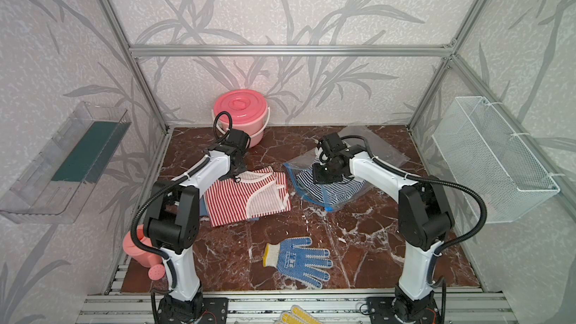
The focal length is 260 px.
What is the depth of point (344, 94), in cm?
114.7
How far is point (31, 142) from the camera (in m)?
0.61
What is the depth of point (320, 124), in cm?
125.9
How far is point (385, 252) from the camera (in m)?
0.86
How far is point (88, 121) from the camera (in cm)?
79.0
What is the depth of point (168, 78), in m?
1.07
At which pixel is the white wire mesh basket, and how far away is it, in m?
(510, 182), 0.615 m
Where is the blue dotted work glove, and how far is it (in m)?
(292, 258), 0.846 m
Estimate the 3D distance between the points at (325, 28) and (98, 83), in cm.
77.9
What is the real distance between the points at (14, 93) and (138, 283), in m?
0.61
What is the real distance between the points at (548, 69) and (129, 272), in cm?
130.9
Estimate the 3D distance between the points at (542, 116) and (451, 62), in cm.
38.4
